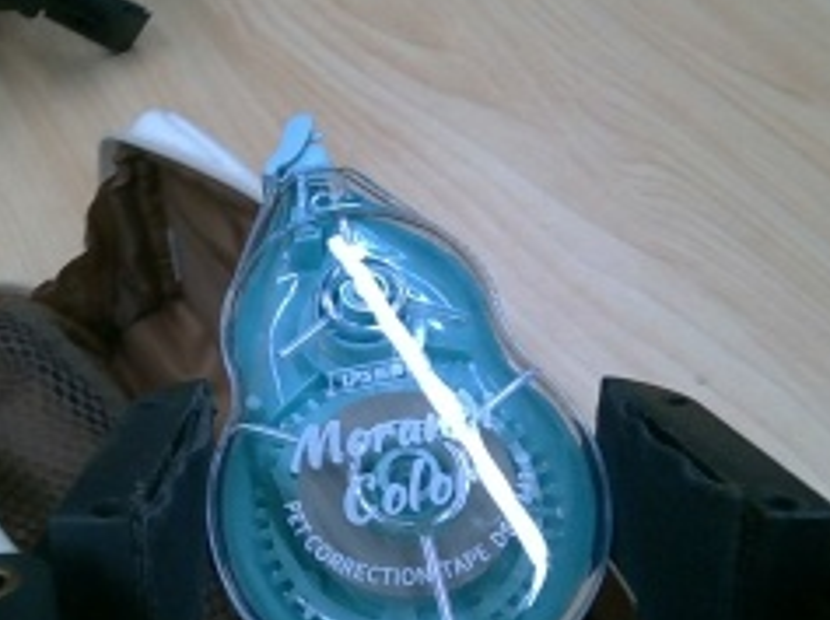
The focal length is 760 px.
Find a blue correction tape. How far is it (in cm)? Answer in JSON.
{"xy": [407, 492], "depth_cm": 8.0}
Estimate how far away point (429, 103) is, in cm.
32.1
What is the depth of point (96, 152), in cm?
32.6
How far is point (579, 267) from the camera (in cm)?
28.1
